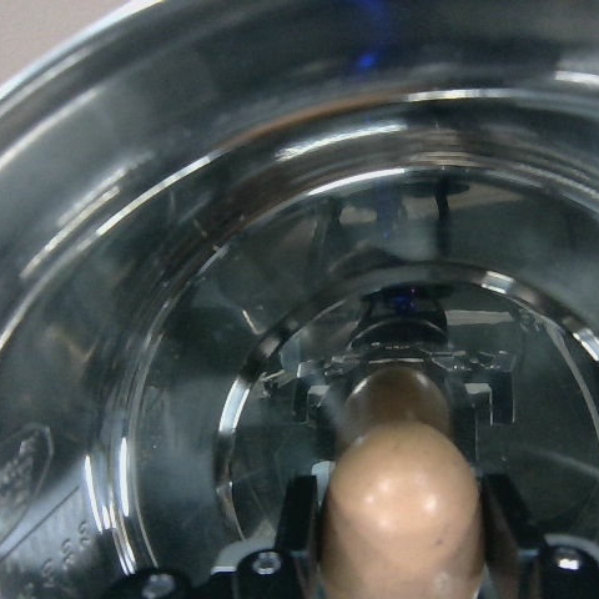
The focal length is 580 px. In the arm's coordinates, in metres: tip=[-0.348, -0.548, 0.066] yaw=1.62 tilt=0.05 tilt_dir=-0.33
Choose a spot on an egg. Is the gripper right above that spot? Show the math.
Egg: at (402, 535)
Spot straight below the gripper: (398, 508)
Gap right in the picture ≈ -0.001 m
Gap up in the picture ≈ 0.014 m (measured parallel to the ground, though from here the point appears below the landing spot)
Picture right, in the arm's axes = (cos(yaw), sin(yaw)) = (cos(1.62), sin(1.62)) = (-0.049, 0.999)
Picture up, in the arm's axes = (-sin(yaw), cos(yaw)) = (-0.999, -0.049)
Move = gap right · picture right + gap up · picture up = -0.001 · (-0.049, 0.999) + 0.014 · (-0.999, -0.049) = (-0.014, -0.002) m
Goal = tip + move = (-0.348, -0.548) + (-0.014, -0.002) = (-0.362, -0.550) m
Length of the move = √((-0.014)² + (-0.002)²) = 0.014 m
Lined up (within 0.02 m)? 0.014 < 0.02, so yes
